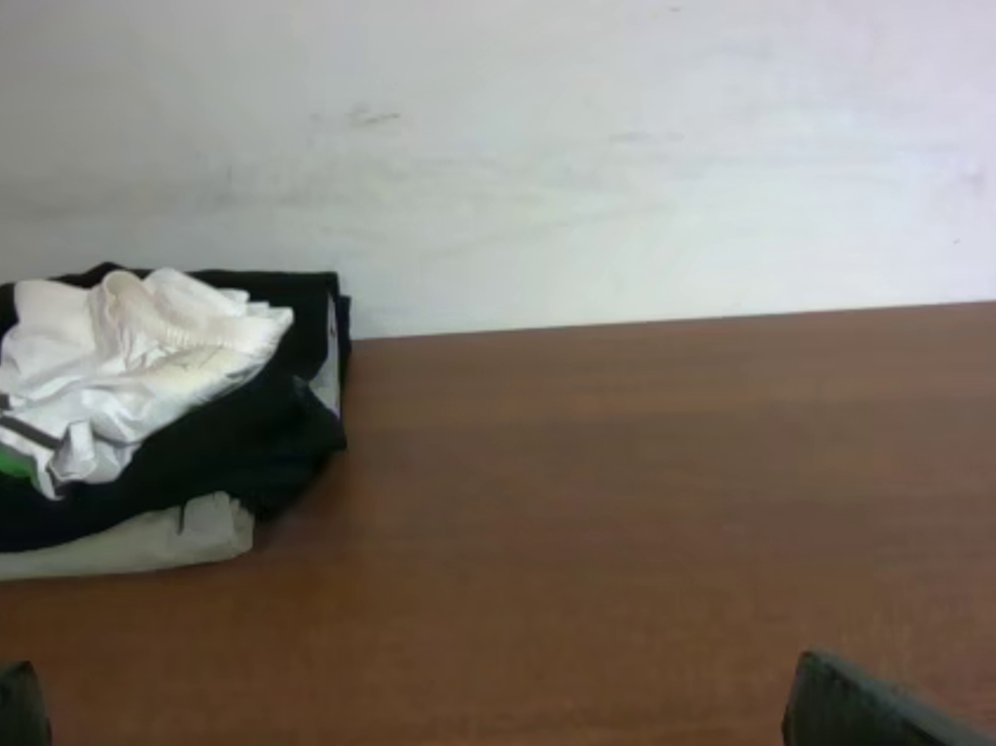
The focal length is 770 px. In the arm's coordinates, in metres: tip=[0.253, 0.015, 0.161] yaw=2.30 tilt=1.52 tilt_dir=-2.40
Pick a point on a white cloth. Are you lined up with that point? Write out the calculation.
White cloth: pixel (128, 350)
Where the gripper would land, going straight down: below the image
Error right in the image ≈ -0.188 m
Error up in the image ≈ 0.362 m
Image right, in the arm's axes = (cos(yaw), sin(yaw)) = (cos(2.30), sin(2.30)) = (-0.666, 0.746)
Image up, in the arm's axes = (-sin(yaw), cos(yaw)) = (-0.746, -0.666)
Move = error right * image right + error up * image up = -0.188 * (-0.666, 0.746) + 0.362 * (-0.746, -0.666) = (-0.145, -0.381) m
New position = tip + move = (0.253, 0.015) + (-0.145, -0.381) = (0.108, -0.366) m
Length of the move = sqrt((-0.145)^2 + (-0.381)^2) = 0.408 m
Lined up (within 0.02 m)? 0.408 >= 0.02, so no
